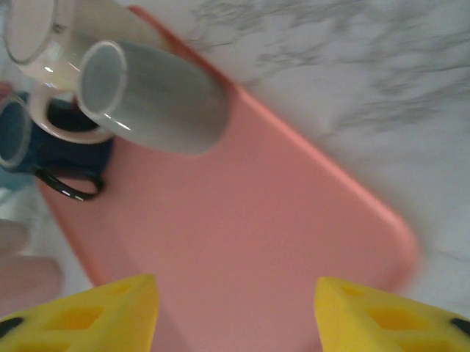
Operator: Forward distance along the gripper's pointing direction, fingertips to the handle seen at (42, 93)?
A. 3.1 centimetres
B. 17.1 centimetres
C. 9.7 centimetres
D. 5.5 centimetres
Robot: B.
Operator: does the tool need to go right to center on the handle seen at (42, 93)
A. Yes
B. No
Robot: B.
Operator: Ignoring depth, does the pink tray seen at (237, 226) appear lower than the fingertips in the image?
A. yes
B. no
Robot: B.
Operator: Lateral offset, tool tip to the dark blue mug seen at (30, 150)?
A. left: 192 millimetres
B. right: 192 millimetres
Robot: A.
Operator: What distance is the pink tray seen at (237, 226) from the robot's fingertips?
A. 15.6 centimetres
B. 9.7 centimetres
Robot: A.
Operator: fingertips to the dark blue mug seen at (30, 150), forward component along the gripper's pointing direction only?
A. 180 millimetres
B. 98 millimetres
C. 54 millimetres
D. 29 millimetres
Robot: A.
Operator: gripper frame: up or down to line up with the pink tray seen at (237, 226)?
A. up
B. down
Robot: B.
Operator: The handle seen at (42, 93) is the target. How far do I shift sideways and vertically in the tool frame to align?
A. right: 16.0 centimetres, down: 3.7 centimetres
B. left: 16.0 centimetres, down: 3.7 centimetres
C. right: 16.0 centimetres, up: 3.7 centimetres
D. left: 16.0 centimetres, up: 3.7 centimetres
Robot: D.
